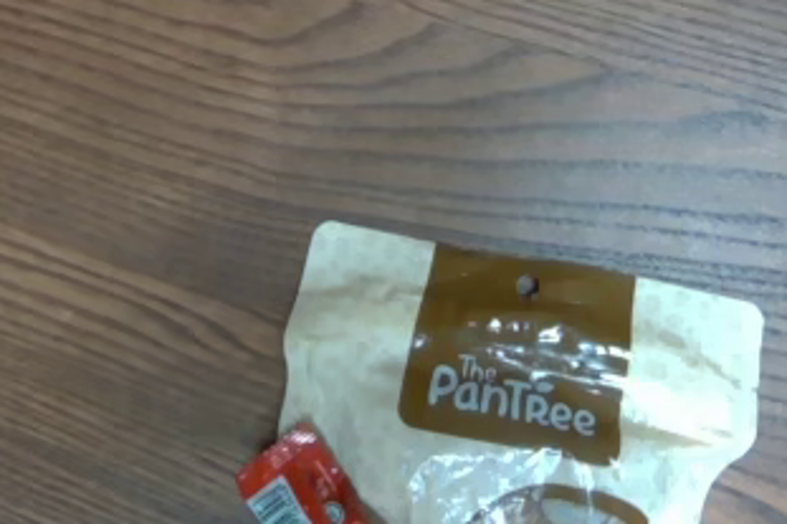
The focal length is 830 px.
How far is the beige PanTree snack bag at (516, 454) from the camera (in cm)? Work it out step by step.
Real span ≈ 14.5 cm
Edges: (282, 414), (706, 488)
Apparent span = √((706 - 282)² + (488 - 414)²) = 430 px
Depth = focal length × real span / apparent span = 830 × 14.5 / 430 = 28.0 cm
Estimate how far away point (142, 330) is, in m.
0.308
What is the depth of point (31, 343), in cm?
31.4
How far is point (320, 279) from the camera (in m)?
0.300
